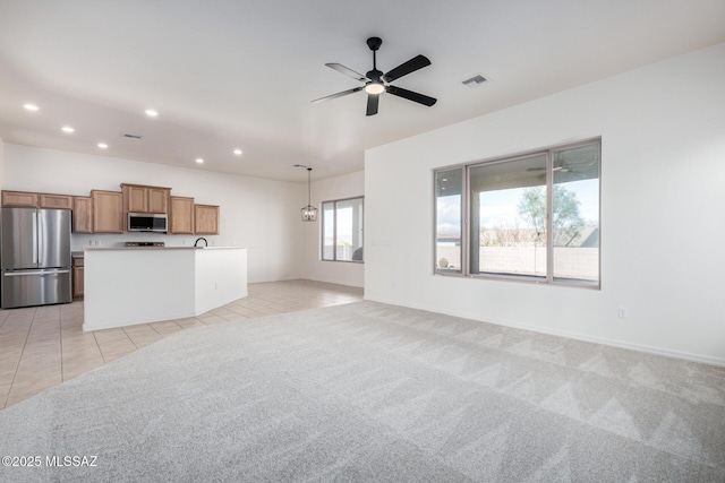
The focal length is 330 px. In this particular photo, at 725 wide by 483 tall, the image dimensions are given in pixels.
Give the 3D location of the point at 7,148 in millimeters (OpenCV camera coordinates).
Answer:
(-6869, -1797, 6348)

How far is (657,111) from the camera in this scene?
3537 millimetres

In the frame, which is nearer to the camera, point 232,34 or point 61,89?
point 232,34

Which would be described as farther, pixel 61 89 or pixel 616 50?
pixel 61 89

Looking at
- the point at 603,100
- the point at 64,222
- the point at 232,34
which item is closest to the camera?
the point at 232,34

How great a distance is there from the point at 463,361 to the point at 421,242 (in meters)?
2.83

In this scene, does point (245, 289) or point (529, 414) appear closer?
point (529, 414)

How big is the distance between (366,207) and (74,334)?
16.4ft

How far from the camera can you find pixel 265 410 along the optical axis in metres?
2.35

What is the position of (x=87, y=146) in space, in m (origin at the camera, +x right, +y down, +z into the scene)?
(-5.43, -1.88, 6.49)

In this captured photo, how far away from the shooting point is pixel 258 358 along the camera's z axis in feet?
11.1

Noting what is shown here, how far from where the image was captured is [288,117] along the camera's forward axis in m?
4.94

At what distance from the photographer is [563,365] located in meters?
3.20

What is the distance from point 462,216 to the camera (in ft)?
18.0

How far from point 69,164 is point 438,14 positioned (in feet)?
26.1

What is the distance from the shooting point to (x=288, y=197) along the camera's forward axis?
10367mm

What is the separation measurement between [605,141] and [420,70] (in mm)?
2344

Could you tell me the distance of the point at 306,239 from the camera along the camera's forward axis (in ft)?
35.3

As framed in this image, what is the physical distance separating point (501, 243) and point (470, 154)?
1.48m

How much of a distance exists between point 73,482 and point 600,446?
2.87 metres

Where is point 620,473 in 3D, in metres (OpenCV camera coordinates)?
(1.36, 1.22, 1.73)

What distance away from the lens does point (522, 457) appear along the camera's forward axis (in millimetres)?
1840

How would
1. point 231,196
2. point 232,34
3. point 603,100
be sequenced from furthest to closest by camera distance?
point 231,196 > point 603,100 > point 232,34
